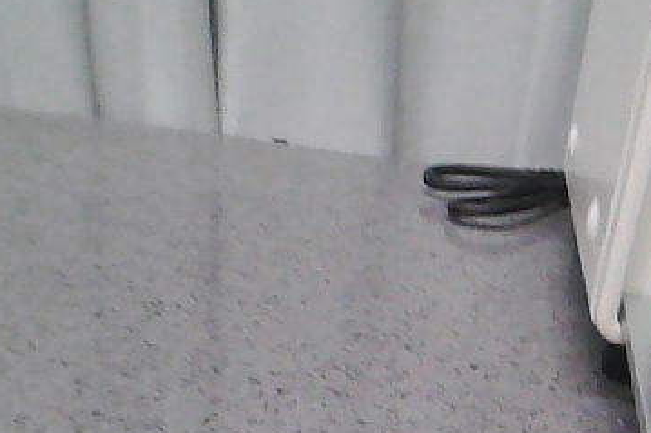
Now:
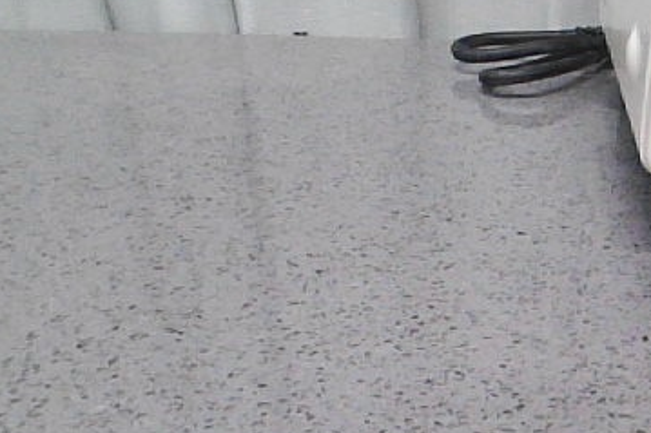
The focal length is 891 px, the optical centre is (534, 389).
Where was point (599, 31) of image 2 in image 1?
[561, 176]
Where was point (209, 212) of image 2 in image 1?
[178, 320]
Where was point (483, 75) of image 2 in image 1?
[451, 204]
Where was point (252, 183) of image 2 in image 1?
[222, 293]
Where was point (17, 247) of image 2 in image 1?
out of view
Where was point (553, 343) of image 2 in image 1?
out of view
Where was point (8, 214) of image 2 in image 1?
out of view
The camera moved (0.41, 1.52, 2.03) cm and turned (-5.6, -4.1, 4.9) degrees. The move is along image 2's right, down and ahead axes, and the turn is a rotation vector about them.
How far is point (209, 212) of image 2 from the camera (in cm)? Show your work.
Match in image 1: (178, 320)
Lens distortion: small
Without the rotation = (178, 320) rotated by (5.6, 4.1, -4.9) degrees = (238, 262)
Disparity in y = 262 - 212 = 50 px
Pixels from centre = 262 - 389 = -127 px
Depth = (focal length * move down - pixels from centre * move ahead) / disparity = (891 * 1.52 - (-127) * 2.03) / 50 = (1354.32 - (-257.81)) / 50 = 1612.13 / 50 = 32.2 cm
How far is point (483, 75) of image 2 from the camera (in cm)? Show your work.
Match in image 1: (451, 204)
Lens distortion: small
Without the rotation = (451, 204) rotated by (5.6, 4.1, -4.9) degrees = (494, 117)
Disparity in y = 117 - 75 = 42 px
Pixels from centre = 117 - 389 = -272 px
Depth = (focal length * move down - pixels from centre * move ahead) / disparity = (891 * 1.52 - (-272) * 2.03) / 42 = (1354.32 - (-552.16)) / 42 = 1906.48 / 42 = 45.4 cm
